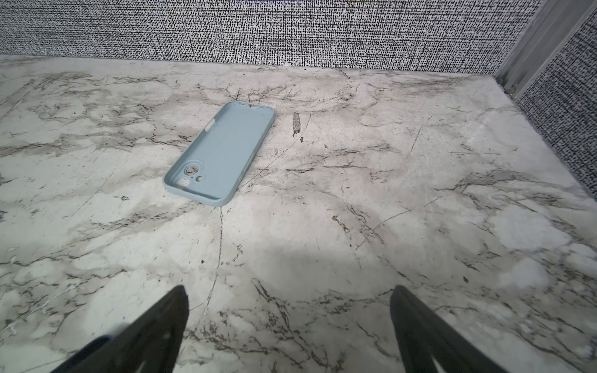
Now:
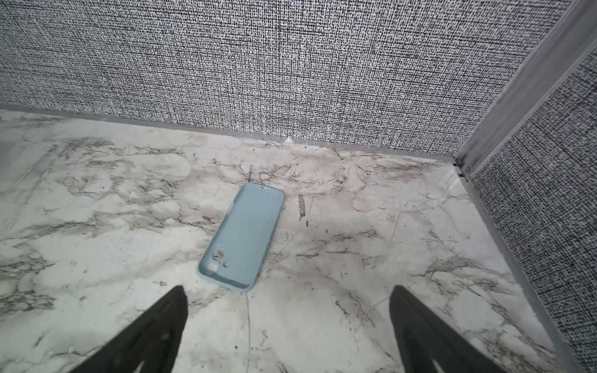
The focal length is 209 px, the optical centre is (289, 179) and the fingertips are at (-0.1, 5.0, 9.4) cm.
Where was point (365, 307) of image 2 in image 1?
[371, 223]
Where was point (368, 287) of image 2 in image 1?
[377, 201]
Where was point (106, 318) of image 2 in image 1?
[57, 230]
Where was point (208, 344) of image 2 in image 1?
[169, 257]
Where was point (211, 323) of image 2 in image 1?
[175, 236]
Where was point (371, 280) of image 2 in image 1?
[381, 194]
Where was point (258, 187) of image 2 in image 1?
[245, 106]
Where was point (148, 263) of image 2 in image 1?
[112, 179]
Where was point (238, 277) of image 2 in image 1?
[212, 191]
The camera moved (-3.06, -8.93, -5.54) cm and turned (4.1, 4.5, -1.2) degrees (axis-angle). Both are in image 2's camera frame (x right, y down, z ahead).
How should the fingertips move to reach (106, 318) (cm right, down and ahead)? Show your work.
In image 1: (57, 230)
Lens distortion: small
Without the rotation = (57, 230) rotated by (-4.1, -4.5, 1.2) degrees = (10, 247)
Parallax in x = 10 − 106 = -96 px
Pixels from centre = 10 − 289 = -279 px
Depth = (focal length × move right − pixels from centre × move ahead) ÷ parallax = (209 × (-3.06) − (-279) × (-5.54)) ÷ (-96) = (-639.54 − 1545.66) ÷ (-96) = -2185.2 ÷ (-96) = 22.8 cm
Right of the camera ≈ -20.0 cm
Down from the camera ≈ 14.3 cm
Offset = (right, down, depth) − fingertips = (-20.0, 14.3, 22.8) − (-0.1, 5.0, 9.4) = (-19.9, 9.3, 13.4) cm
Between the fingers? no
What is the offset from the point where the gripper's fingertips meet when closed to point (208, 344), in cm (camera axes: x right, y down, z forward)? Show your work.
In image 1: (169, 257)
Lens distortion: small
Without the rotation = (169, 257) rotated by (-4.1, -4.5, 1.2) degrees = (140, 276)
Parallax in x = 140 − 208 = -68 px
Pixels from centre = 140 − 289 = -149 px
Depth = (focal length × move right − pixels from centre × move ahead) ÷ parallax = (209 × (-3.06) − (-149) × (-5.54)) ÷ (-68) = (-639.54 − 825.46) ÷ (-68) = -1465 ÷ (-68) = 21.5 cm
Right of the camera ≈ -8.4 cm
Down from the camera ≈ 15.9 cm
Offset = (right, down, depth) − fingertips = (-8.4, 15.9, 21.5) − (-0.1, 5.0, 9.4) = (-8.3, 10.9, 12.1) cm
Between the fingers? no
